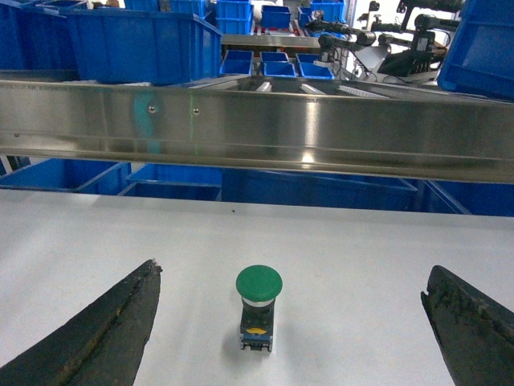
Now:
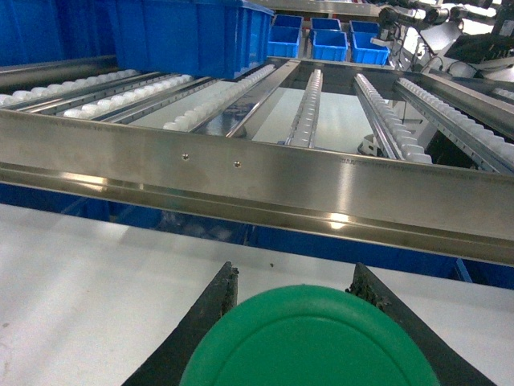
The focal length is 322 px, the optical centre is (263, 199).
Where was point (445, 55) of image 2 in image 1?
[378, 72]
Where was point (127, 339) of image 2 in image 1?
[106, 268]
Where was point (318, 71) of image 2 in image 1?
[267, 82]
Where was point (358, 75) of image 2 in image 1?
[303, 85]
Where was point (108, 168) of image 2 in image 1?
[82, 126]
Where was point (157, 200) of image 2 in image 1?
[128, 154]
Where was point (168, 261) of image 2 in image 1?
[139, 215]
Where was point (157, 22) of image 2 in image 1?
[116, 35]
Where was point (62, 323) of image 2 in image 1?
[43, 263]
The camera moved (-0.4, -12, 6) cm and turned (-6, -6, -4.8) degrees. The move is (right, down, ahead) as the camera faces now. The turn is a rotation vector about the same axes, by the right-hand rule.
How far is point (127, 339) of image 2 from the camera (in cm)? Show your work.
Same point in image 1: (106, 268)
Lens distortion: small
Without the rotation = (106, 268) rotated by (6, 6, 4.8) degrees = (144, 220)
Disparity in y = 220 - 339 = -119 px
Pixels from centre = 220 - 199 = 21 px
Depth = (focal length · move down - pixels from centre · move ahead) / disparity = (322 · (-12) - 21 · 6) / (-119) = (-3864 - 126) / (-119) = -3990 / (-119) = 33.5 cm
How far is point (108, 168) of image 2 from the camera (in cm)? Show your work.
Same point in image 1: (82, 126)
Lens distortion: small
Without the rotation = (82, 126) rotated by (6, 6, 4.8) degrees = (127, 81)
Disparity in y = 81 - 168 = -87 px
Pixels from centre = 81 - 199 = -118 px
Depth = (focal length · move down - pixels from centre · move ahead) / disparity = (322 · (-12) - (-118) · 6) / (-87) = (-3864 - (-708)) / (-87) = -3156 / (-87) = 36.3 cm
